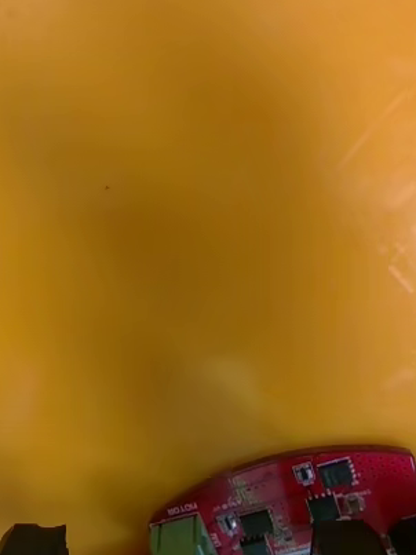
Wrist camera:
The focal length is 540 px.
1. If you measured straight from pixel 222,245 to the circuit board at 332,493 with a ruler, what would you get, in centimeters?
around 5.7 centimeters
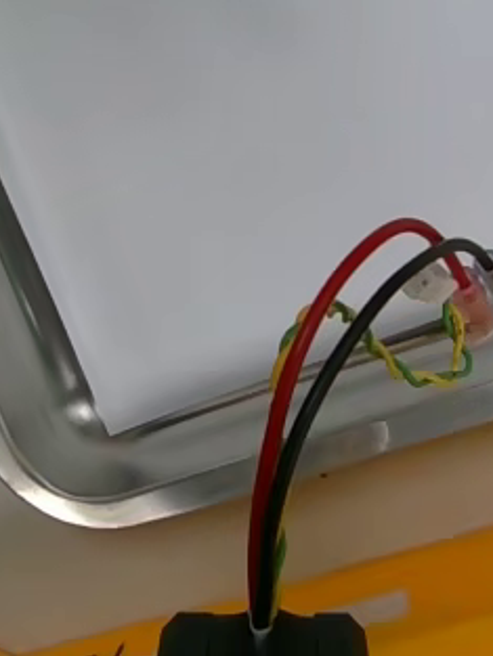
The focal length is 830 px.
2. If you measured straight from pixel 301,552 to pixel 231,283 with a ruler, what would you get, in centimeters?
around 9.8 centimeters
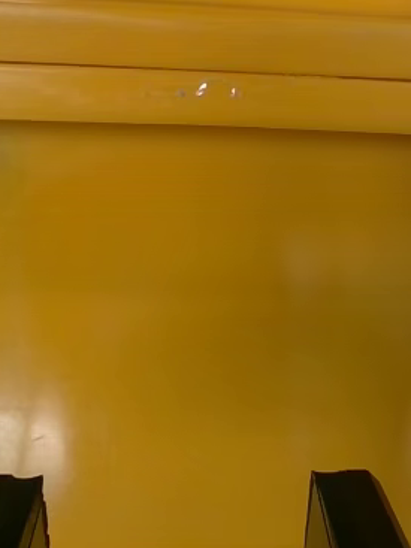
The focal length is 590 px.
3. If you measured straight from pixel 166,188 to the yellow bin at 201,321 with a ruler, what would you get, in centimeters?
around 6.2 centimeters
